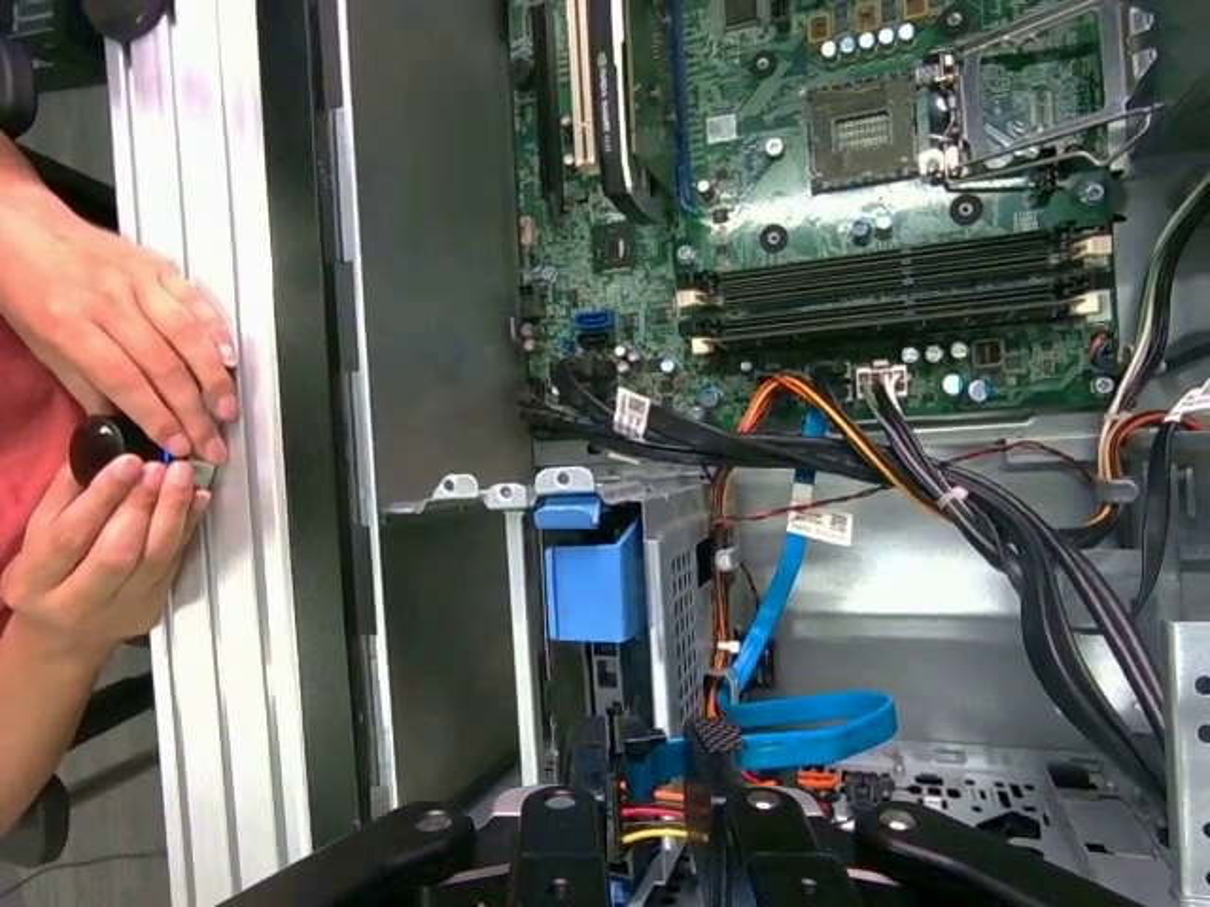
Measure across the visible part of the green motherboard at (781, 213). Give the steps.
Real size ~ 24.7 cm
Edge pixels: (520, 213), (1112, 213)
Size in pixels = 1112 - 520 = 592 px
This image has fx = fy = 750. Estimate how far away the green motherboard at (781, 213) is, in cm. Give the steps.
Distance = focal length * real size / size in pixels = 750 * 24.7 / 592 = 31.3 cm
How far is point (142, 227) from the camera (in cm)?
48.1
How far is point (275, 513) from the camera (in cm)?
44.7
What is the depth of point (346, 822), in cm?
21.6
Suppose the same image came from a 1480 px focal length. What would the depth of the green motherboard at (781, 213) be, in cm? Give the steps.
Distance = focal length * real size / size in pixels = 1480 * 24.7 / 592 = 61.8 cm
